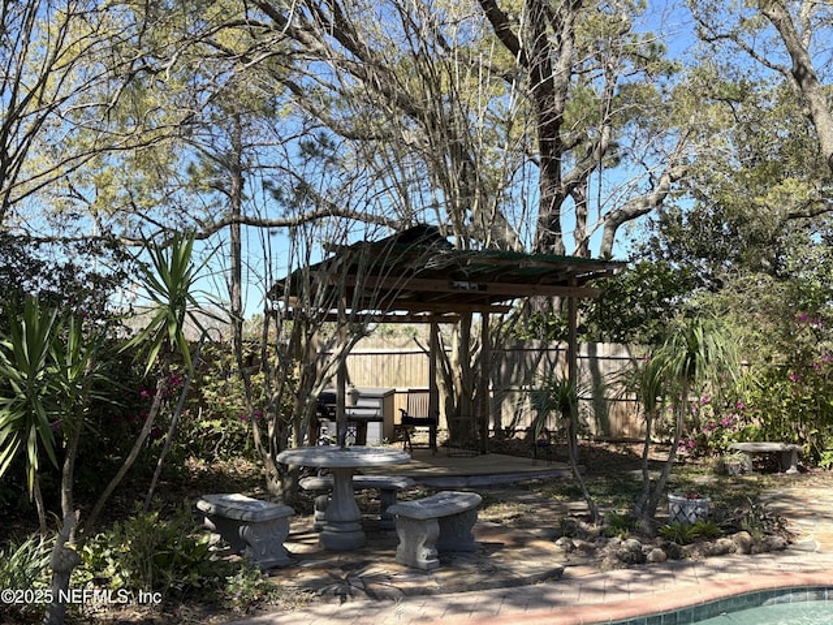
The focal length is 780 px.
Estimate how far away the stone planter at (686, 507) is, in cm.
652.3
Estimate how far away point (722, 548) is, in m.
6.105
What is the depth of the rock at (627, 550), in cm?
586.7
